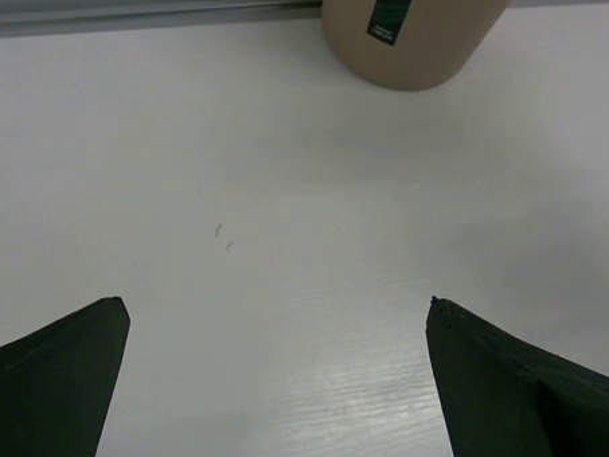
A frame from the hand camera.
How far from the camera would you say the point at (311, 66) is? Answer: 51.7 cm
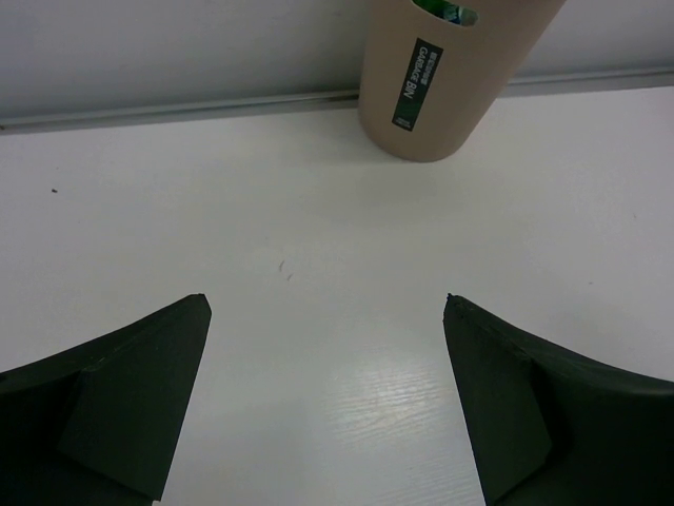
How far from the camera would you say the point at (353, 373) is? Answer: 42.7 cm
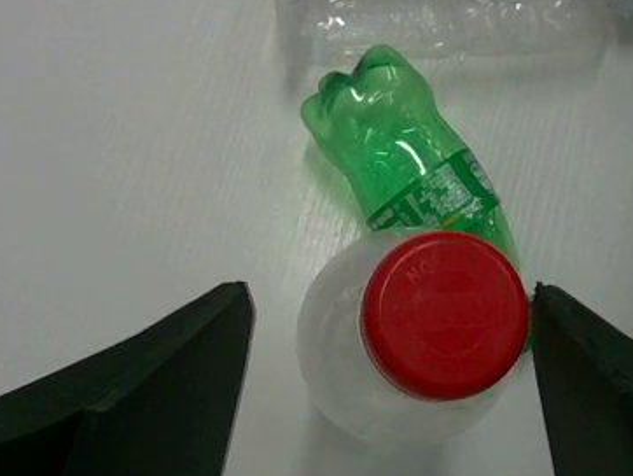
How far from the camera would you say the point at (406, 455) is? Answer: 33.3 cm
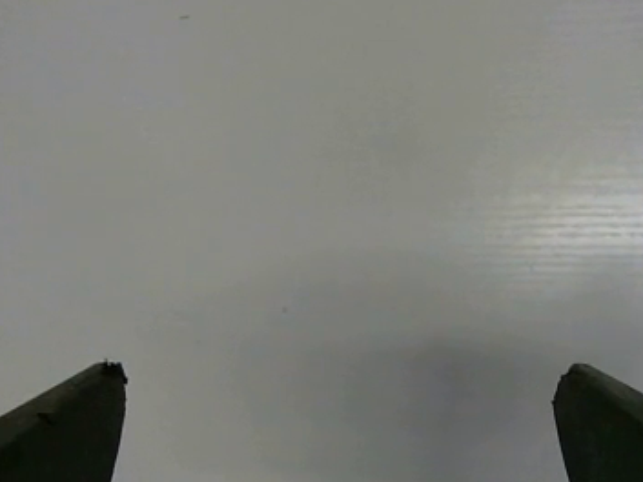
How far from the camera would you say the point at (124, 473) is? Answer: 41.6 cm
